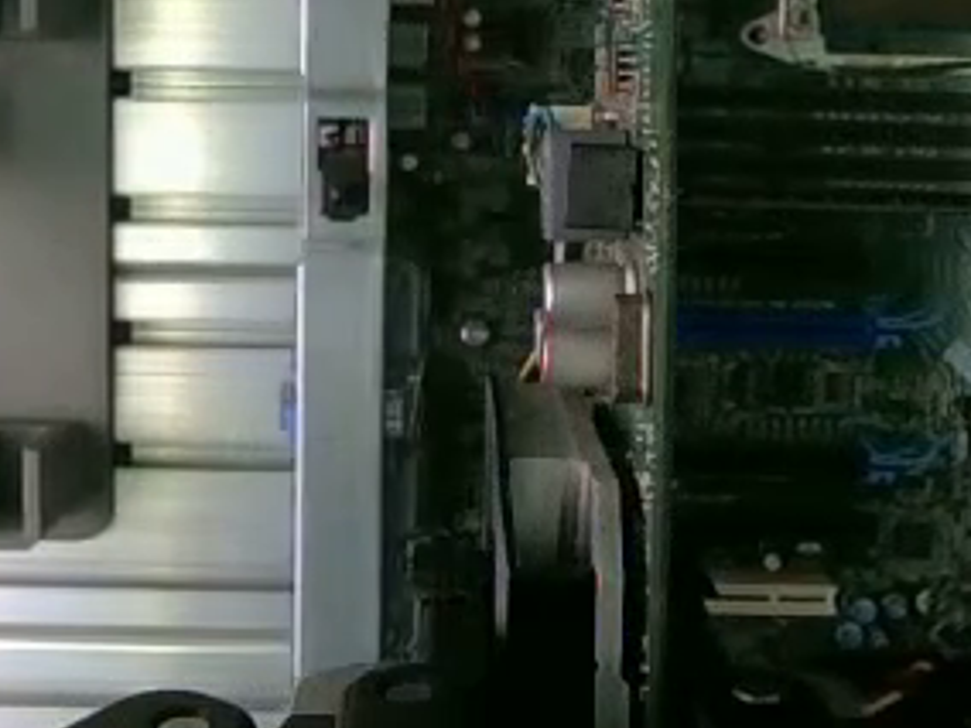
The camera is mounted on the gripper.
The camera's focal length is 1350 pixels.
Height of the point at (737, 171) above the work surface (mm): 18
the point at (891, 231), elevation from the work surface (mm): 17
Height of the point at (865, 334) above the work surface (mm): 19
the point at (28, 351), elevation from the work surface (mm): 0
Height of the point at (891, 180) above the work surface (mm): 18
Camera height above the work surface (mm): 426
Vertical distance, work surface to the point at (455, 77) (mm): 22
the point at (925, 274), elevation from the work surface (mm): 16
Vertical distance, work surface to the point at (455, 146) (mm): 20
